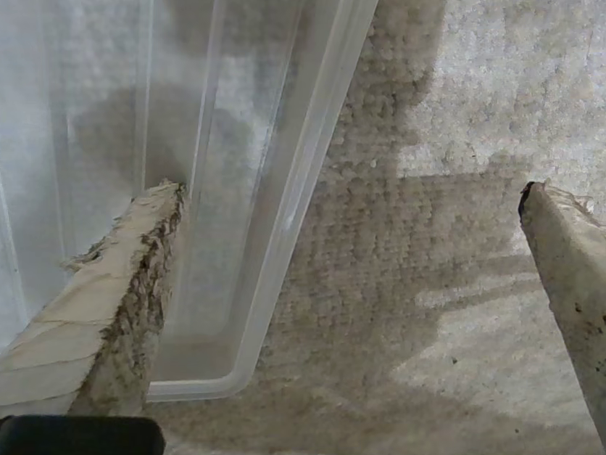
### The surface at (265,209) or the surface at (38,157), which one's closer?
the surface at (38,157)

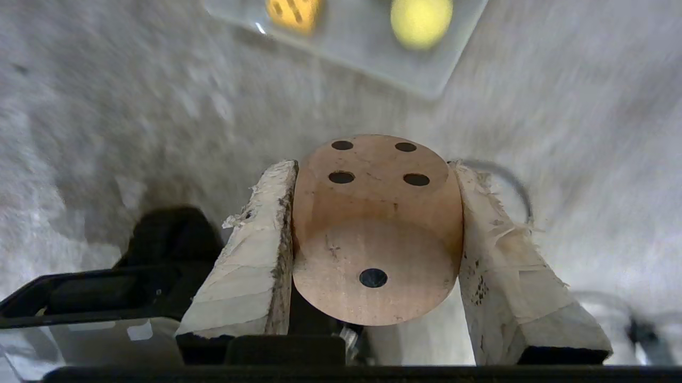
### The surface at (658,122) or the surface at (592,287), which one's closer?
the surface at (658,122)

